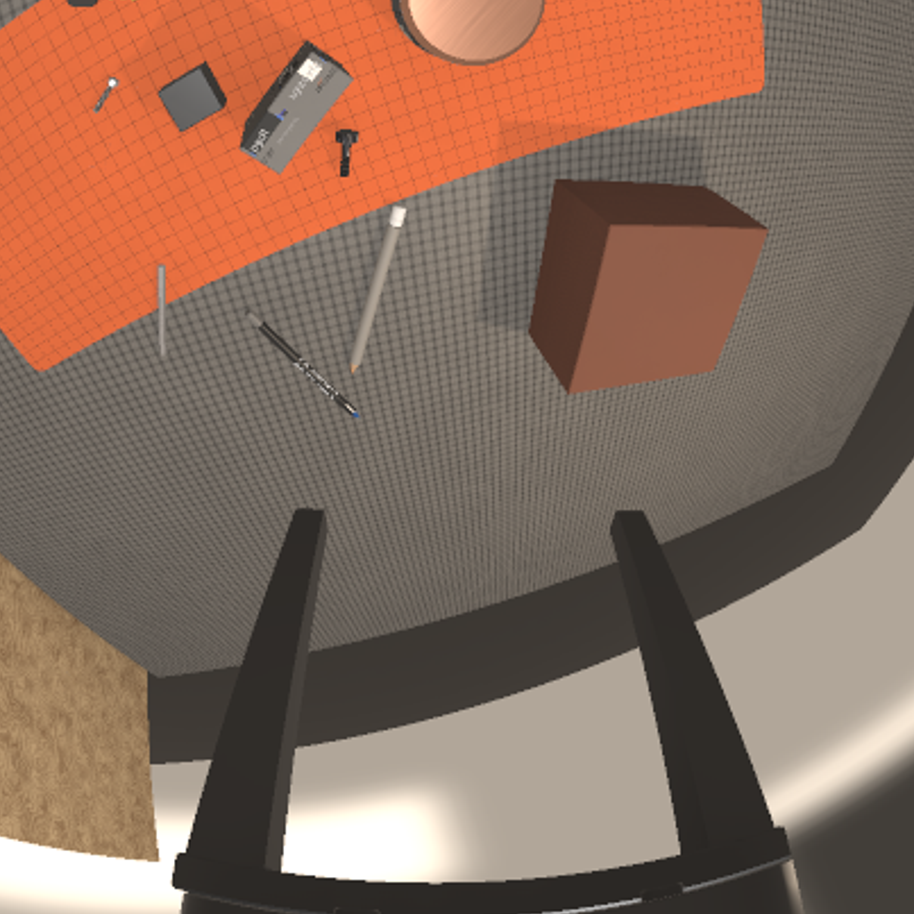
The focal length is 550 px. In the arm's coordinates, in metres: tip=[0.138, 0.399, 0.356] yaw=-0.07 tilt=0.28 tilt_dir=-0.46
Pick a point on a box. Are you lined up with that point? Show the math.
Box: pixel (293, 107)
Where the gripper would land: (333, 145)
Gap right in the image ~ -0.024 m
Gap up in the image ~ 0.041 m
Image right, in the arm's axes = (cos(yaw), sin(yaw)) = (cos(-0.07), sin(-0.07)) = (0.998, -0.070)
Image up, in the arm's axes = (-sin(yaw), cos(yaw)) = (0.070, 0.998)
Move = gap right * image right + gap up * image up = -0.024 * (0.998, -0.070) + 0.041 * (0.070, 0.998) = (-0.021, 0.043) m
Goal = tip + move = (0.138, 0.399) + (-0.021, 0.043) = (0.117, 0.442) m
Length of the move = sqrt((-0.021)**2 + 0.043**2) = 0.048 m
Lined up (within 0.02 m)? 0.048 >= 0.02, so no
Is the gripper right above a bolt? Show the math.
Bolt: pixel (345, 150)
Where the gripper would land: (333, 145)
Gap right in the image ~ 0.006 m
Gap up in the image ~ -0.002 m
Image right, in the arm's axes = (cos(yaw), sin(yaw)) = (cos(-0.07), sin(-0.07)) = (0.998, -0.070)
Image up, in the arm's axes = (-sin(yaw), cos(yaw)) = (0.070, 0.998)
Move = gap right * image right + gap up * image up = 0.006 * (0.998, -0.070) + (-0.002) * (0.070, 0.998) = (0.006, -0.002) m
Goal = tip + move = (0.138, 0.399) + (0.006, -0.002) = (0.144, 0.397) m
Length of the move = sqrt(0.006**2 + (-0.002)**2) = 0.006 m
Lined up (within 0.02 m)? 0.006 < 0.02, so yes
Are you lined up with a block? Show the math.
Block: pixel (193, 96)
Where the gripper would land: (333, 145)
Gap right in the image ~ -0.079 m
Gap up in the image ~ 0.048 m
Image right, in the arm's axes = (cos(yaw), sin(yaw)) = (cos(-0.07), sin(-0.07)) = (0.998, -0.070)
Image up, in the arm's axes = (-sin(yaw), cos(yaw)) = (0.070, 0.998)
Move = gap right * image right + gap up * image up = -0.079 * (0.998, -0.070) + 0.048 * (0.070, 0.998) = (-0.075, 0.053) m
Goal = tip + move = (0.138, 0.399) + (-0.075, 0.053) = (0.063, 0.452) m
Length of the move = sqrt((-0.075)**2 + 0.053**2) = 0.092 m
Lined up (within 0.02 m)? 0.092 >= 0.02, so no
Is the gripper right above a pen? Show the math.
Pen: pixel (377, 284)
Where the gripper would land: (333, 145)
Gap right in the image ~ 0.024 m
Gap up in the image ~ -0.102 m
Image right, in the arm's axes = (cos(yaw), sin(yaw)) = (cos(-0.07), sin(-0.07)) = (0.998, -0.070)
Image up, in the arm's axes = (-sin(yaw), cos(yaw)) = (0.070, 0.998)
Move = gap right * image right + gap up * image up = 0.024 * (0.998, -0.070) + (-0.102) * (0.070, 0.998) = (0.017, -0.103) m
Goal = tip + move = (0.138, 0.399) + (0.017, -0.103) = (0.155, 0.296) m
Length of the move = sqrt(0.017**2 + (-0.103)**2) = 0.104 m
Lined up (within 0.02 m)? 0.104 >= 0.02, so no
